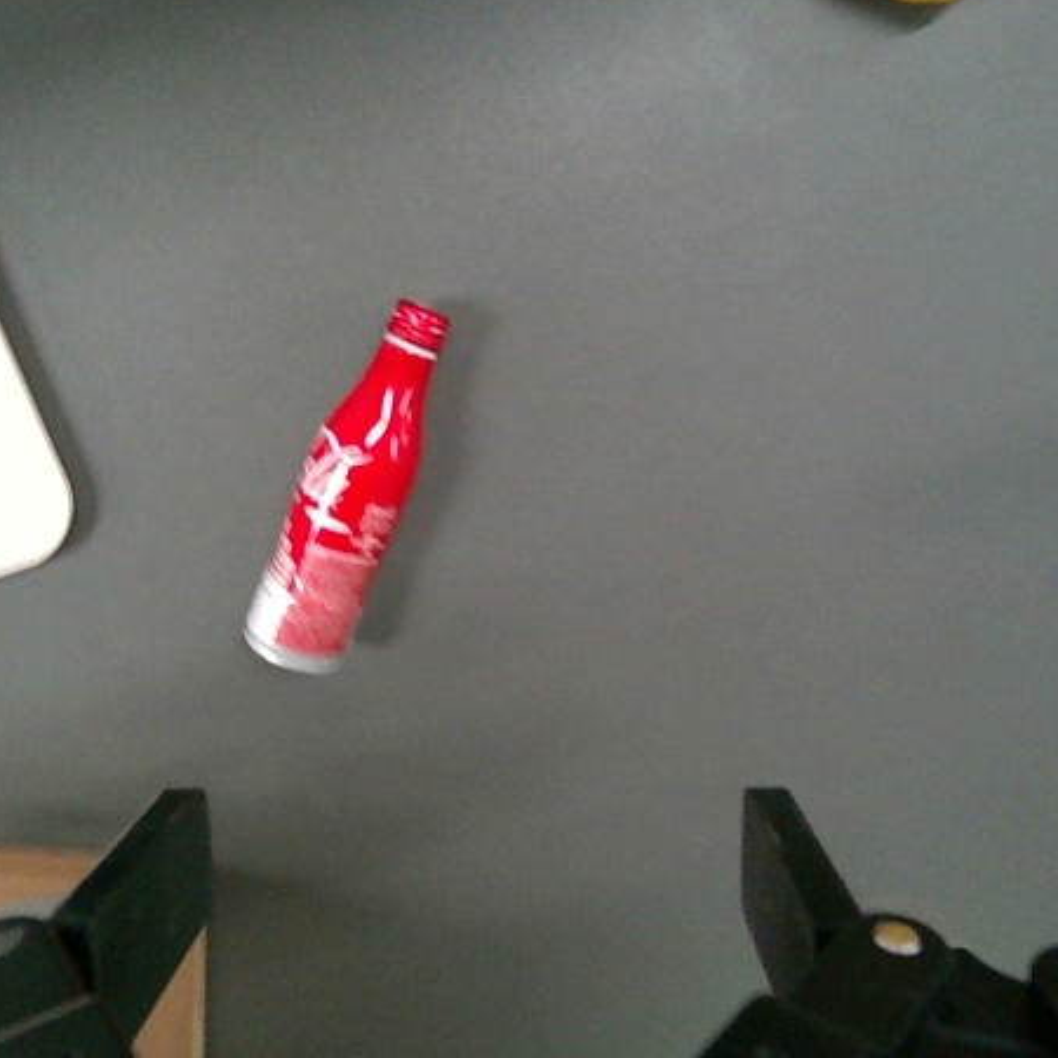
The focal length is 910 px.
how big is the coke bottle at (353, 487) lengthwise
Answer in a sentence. The length of the coke bottle at (353, 487) is about 19.0 centimeters.
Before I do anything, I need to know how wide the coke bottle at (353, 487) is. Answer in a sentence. To fit around the coke bottle at (353, 487), the fingers should spread 5.1 centimeters.
